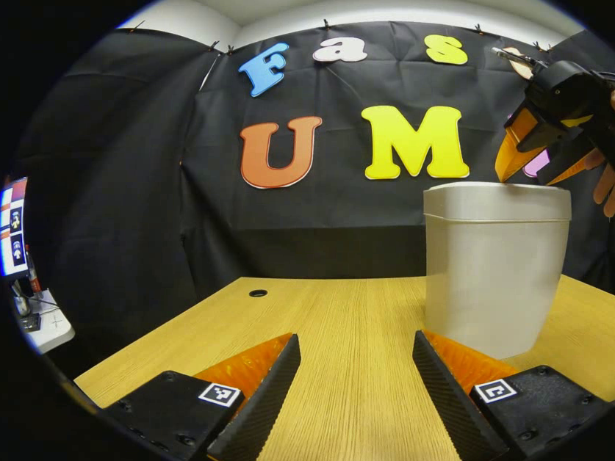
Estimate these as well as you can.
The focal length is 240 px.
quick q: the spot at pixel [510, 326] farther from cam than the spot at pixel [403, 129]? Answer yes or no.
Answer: no
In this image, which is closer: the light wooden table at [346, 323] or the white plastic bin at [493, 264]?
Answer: white plastic bin
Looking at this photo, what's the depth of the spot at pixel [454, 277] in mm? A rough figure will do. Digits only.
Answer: 220
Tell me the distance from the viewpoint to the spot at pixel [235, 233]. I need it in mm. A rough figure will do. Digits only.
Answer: 779
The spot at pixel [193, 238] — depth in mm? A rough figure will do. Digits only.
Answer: 807
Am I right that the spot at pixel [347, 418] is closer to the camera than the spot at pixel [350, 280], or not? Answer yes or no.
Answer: yes
